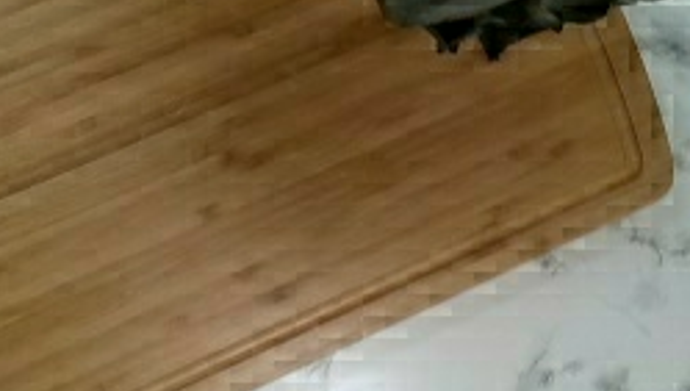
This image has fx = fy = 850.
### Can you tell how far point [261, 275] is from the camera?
It's 419 millimetres away.

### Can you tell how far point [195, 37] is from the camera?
It's 440 millimetres away.

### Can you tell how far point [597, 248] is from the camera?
It's 448 millimetres away.

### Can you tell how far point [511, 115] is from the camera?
It's 441 millimetres away.

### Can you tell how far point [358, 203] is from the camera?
It's 428 millimetres away.

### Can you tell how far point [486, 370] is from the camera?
It's 434 millimetres away.

